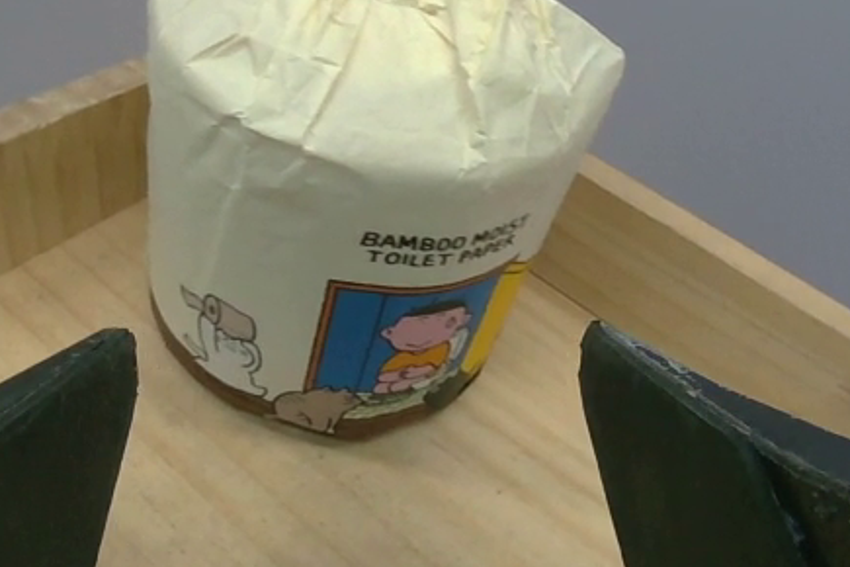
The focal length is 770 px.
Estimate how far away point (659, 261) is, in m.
0.263
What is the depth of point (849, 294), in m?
0.459
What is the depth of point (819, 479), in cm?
7.3
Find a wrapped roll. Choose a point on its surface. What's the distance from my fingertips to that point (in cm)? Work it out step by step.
Where the fingertips would meet: pixel (356, 343), depth ≈ 14.9 cm
Wrapped roll: pixel (368, 161), depth ≈ 16.0 cm
Ahead = object depth − fingertip depth = 16.0 − 14.9 = 1.1 cm
Right of the fingertips ≈ 0.2 cm
Down from the fingertips ≈ -3.6 cm
Total distance = √(ahead² + right² + down²) = √(1.1² + 0.2² + (-3.6)²) = 3.8 cm
